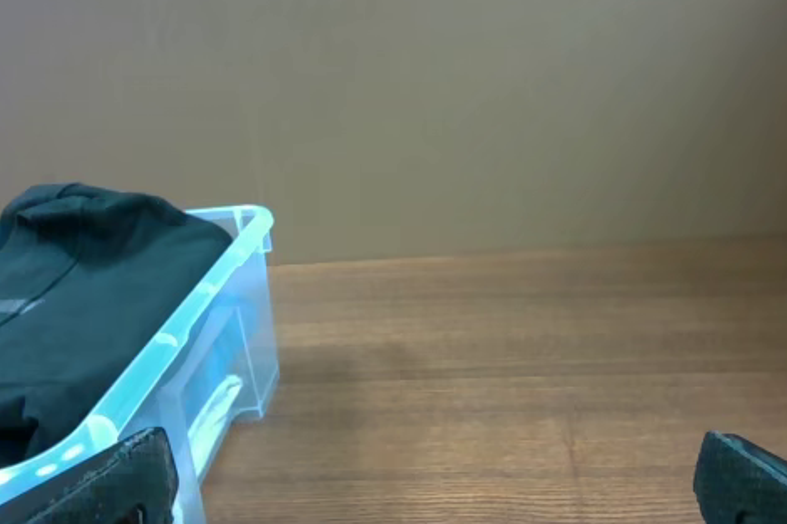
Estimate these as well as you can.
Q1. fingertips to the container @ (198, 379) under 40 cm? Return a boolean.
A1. true

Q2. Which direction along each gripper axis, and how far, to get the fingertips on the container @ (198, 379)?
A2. 14.2 cm left, then 11.7 cm down, then 17.5 cm forward

